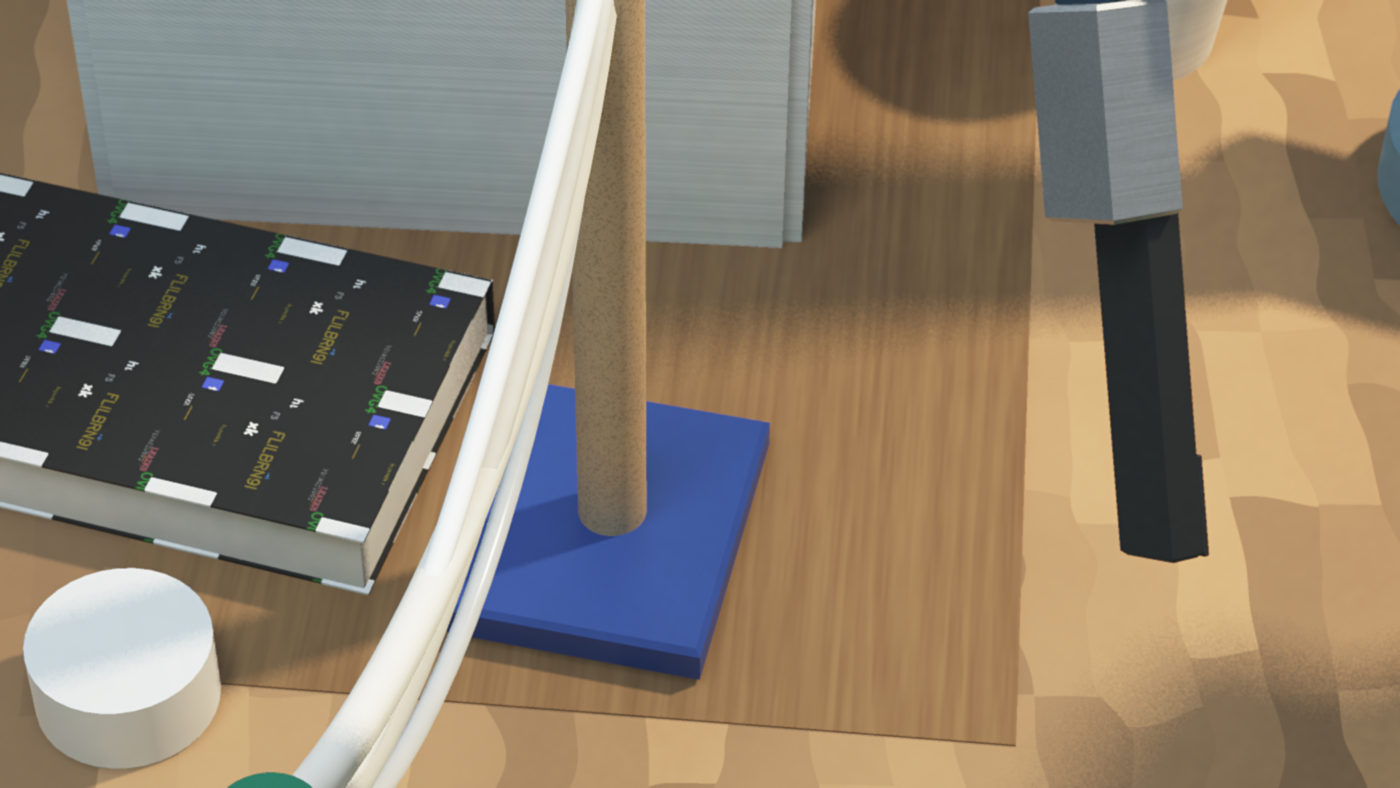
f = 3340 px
(1) Tell me how far into the scene the cap at (122, 668) sits, measured from the camera.
[1] 3.713 meters
[2] 1.043 meters
[3] 1.968 meters
[4] 7.004 meters
Solution: [2]
(2) Compared with the spot at pixel (951, 12), is the book at (223, 381) closer to the camera?
[1] No
[2] Yes
Solution: [2]
(3) What's the distance to the spot at pixel (829, 346) from the camera position?
[1] 0.793 meters
[2] 1.183 meters
Solution: [2]
(4) the depth at the spot at pixel (458, 346)?
[1] 0.523 meters
[2] 1.144 meters
Solution: [2]
(5) Depth of the spot at pixel (513, 201) from the viewer?
[1] 0.694 meters
[2] 1.209 meters
Solution: [2]
(6) Looking at this photo, what's the depth of the spot at pixel (461, 772)?
[1] 1.053 meters
[2] 0.319 meters
[3] 0.579 meters
Solution: [1]
(7) how far is the cap at (122, 668) from the spot at pixel (1089, 234) in real life
[1] 0.398 meters
[2] 1.214 meters
[3] 0.837 meters
[4] 0.577 meters
Solution: [1]
